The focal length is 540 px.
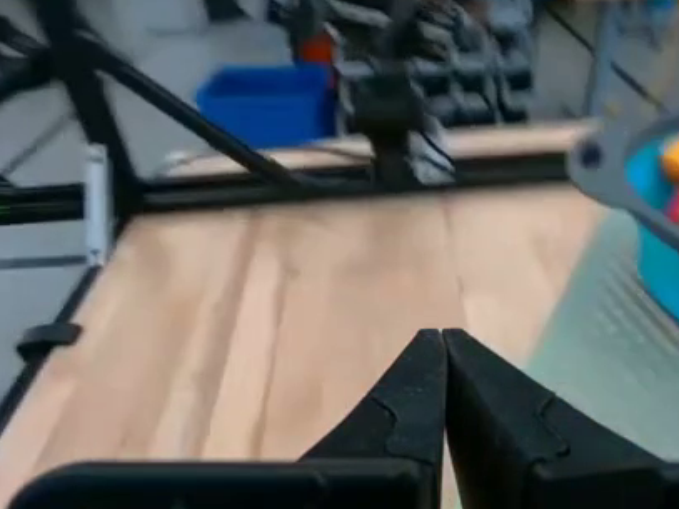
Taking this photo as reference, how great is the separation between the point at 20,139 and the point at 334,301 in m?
3.151

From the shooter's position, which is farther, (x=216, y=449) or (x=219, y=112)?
(x=219, y=112)

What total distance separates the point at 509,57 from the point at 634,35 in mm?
2159

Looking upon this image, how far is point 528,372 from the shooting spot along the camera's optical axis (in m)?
0.282

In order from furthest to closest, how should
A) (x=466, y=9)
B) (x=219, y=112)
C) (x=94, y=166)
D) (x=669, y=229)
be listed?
(x=219, y=112)
(x=466, y=9)
(x=94, y=166)
(x=669, y=229)

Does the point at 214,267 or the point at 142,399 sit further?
the point at 214,267

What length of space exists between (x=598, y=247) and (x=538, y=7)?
6.643 feet

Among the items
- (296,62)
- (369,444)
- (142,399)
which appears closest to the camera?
(369,444)

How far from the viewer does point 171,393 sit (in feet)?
1.646

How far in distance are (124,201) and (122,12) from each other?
4576 millimetres

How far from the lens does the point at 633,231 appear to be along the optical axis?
1.204 feet

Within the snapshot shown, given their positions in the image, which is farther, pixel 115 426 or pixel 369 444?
pixel 115 426

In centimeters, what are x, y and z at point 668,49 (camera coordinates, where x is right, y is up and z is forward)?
(220.4, 137.9, 341.2)

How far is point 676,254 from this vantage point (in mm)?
254

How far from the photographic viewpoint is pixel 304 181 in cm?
73.8

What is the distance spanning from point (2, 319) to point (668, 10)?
4.327m

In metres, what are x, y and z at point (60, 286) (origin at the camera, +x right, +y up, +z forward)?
(-1.023, -0.118, 2.071)

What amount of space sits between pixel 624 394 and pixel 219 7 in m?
4.647

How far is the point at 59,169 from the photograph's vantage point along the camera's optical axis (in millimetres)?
2887

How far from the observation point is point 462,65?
2.183 metres

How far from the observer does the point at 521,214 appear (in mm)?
665

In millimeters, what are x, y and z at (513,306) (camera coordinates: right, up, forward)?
(178, -53, 536)

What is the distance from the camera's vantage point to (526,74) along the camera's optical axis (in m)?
2.191
